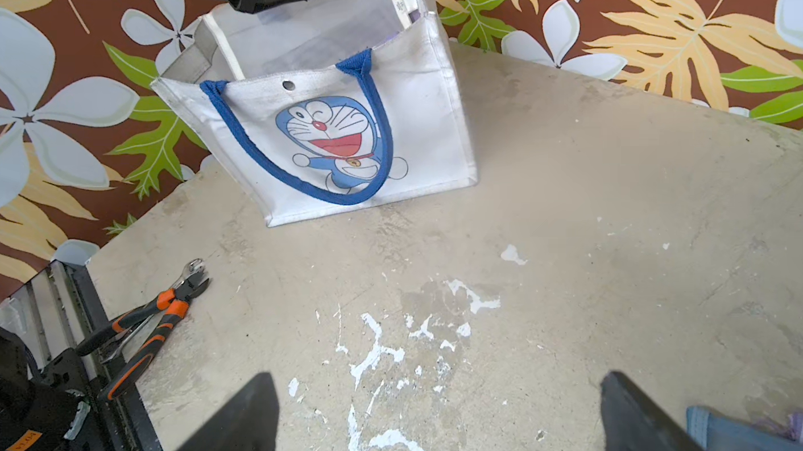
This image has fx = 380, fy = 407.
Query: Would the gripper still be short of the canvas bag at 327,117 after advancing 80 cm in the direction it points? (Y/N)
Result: N.
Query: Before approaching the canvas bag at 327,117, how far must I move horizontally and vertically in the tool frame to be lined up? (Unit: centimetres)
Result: Left 12.8 cm; down 5.0 cm.
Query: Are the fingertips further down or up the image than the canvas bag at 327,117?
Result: Down.
